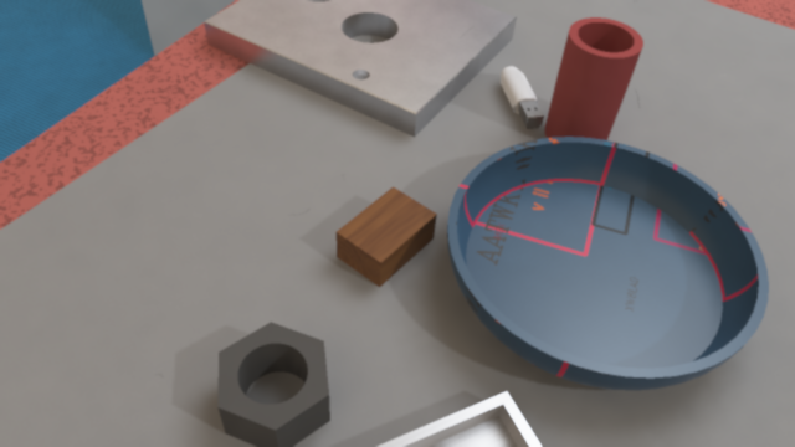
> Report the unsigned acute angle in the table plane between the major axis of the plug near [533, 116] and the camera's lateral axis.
About 79 degrees
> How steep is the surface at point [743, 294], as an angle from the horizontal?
About 73 degrees
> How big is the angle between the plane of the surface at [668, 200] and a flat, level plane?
About 64 degrees
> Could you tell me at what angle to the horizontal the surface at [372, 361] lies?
About 0 degrees
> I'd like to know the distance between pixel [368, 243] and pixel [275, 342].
About 2 inches
